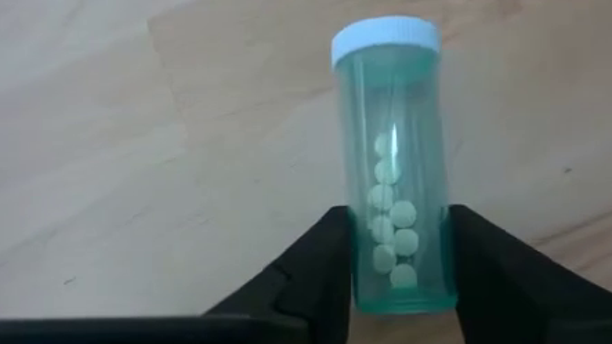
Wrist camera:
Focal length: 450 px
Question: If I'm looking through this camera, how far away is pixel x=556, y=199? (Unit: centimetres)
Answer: Approximately 10.3 cm.

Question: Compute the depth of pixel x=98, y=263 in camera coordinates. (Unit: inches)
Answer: Approximately 4.6 in.

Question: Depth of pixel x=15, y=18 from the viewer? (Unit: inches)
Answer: Approximately 5.3 in.

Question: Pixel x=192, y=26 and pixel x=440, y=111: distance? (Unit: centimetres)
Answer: Approximately 7.2 cm.

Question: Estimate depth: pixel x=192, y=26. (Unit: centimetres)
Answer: Approximately 12.6 cm.

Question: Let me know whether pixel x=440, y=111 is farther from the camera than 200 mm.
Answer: Nope.

